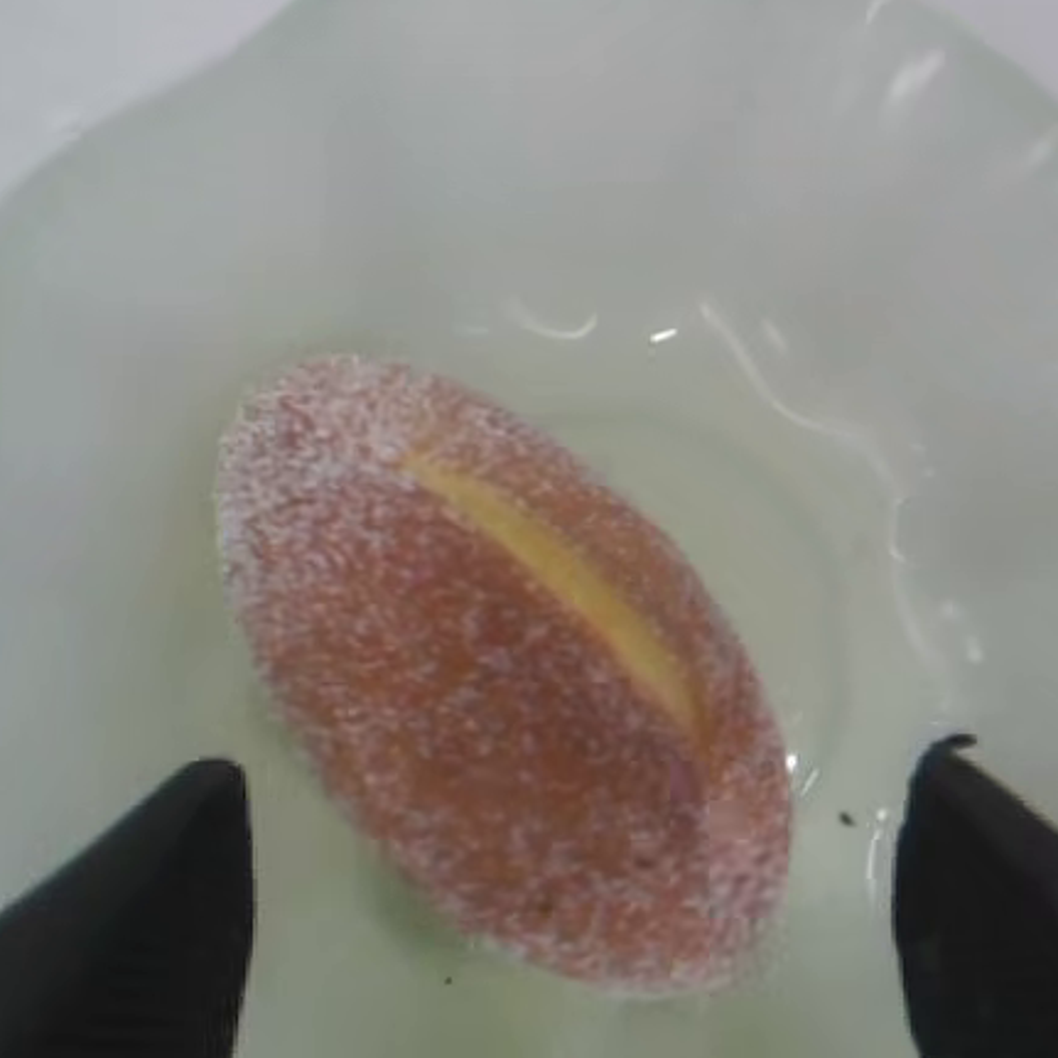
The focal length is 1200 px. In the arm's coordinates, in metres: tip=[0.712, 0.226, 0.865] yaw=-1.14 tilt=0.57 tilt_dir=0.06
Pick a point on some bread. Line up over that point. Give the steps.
Bread: at (504, 664)
Going straight down, the gripper lands at: (489, 808)
Offset right in the image ≈ 0.000 m
Offset up in the image ≈ 0.020 m
Image right, in the arm's axes = (cos(yaw), sin(yaw)) = (cos(-1.14), sin(-1.14)) = (0.418, -0.909)
Image up, in the arm's axes = (-sin(yaw), cos(yaw)) = (0.909, 0.418)
Move = offset right × image right + offset up × image up = 0.000 × (0.418, -0.909) + 0.020 × (0.909, 0.418) = (0.018, 0.008) m
Target = tip + move = (0.712, 0.226) + (0.018, 0.008) = (0.730, 0.234) m
Length of the move = √(0.018² + 0.008²) = 0.01970 m
Lined up to begin with (within 0.02 m)? 0.01970 < 0.02, so yes
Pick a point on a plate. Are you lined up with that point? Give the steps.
Plate: at (1046, 470)
Going straight down, the gripper lands at: (489, 808)
Offset right in the image ≈ 0.105 m
Offset up in the image ≈ 0.058 m
Image right, in the arm's axes = (cos(yaw), sin(yaw)) = (cos(-1.14), sin(-1.14)) = (0.418, -0.909)
Image up, in the arm's axes = (-sin(yaw), cos(yaw)) = (0.909, 0.418)
Move = offset right × image right + offset up × image up = 0.105 × (0.418, -0.909) + 0.058 × (0.909, 0.418) = (0.097, -0.071) m
Target = tip + move = (0.712, 0.226) + (0.097, -0.071) = (0.809, 0.155) m
Length of the move = √(0.097² + (-0.071)²) = 0.120 m
Lined up (within 0.02 m)? 0.120 ≥ 0.02, so no
